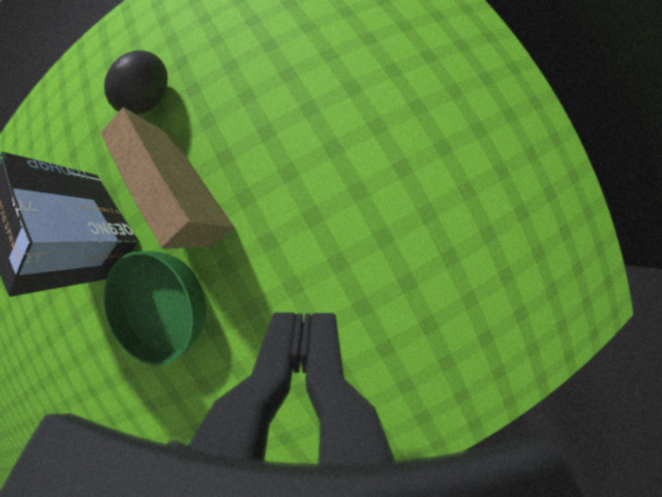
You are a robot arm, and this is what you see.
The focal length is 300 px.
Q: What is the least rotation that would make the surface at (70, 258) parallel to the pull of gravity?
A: Roughly 0 deg.
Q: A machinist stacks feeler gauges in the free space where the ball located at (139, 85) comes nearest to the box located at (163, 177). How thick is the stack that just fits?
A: Roughly 2.6 cm.
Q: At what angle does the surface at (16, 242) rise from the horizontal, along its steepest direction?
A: Roughly 0 deg.
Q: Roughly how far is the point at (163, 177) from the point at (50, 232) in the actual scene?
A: Roughly 8.0 cm.
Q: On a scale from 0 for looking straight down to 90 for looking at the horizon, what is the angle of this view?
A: Roughly 3 deg.
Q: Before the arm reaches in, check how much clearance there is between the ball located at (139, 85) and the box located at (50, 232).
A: Roughly 5.9 cm.
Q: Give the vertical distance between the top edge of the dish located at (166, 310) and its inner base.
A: Roughly 2.0 cm.
